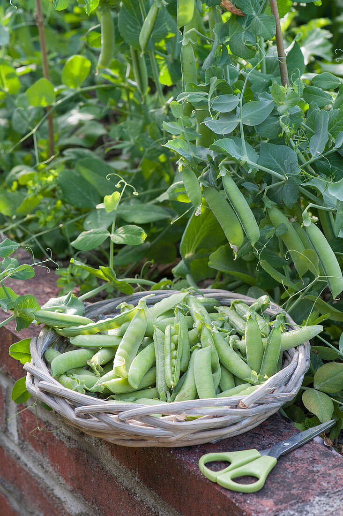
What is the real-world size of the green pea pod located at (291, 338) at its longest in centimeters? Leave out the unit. 9.0
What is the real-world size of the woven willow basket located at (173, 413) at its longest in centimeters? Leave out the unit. 25.8
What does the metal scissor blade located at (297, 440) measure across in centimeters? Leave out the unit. 1.2
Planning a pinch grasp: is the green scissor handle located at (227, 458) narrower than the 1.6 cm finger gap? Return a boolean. false
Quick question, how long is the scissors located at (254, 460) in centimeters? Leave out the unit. 13.1
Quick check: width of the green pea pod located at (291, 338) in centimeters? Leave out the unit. 1.8
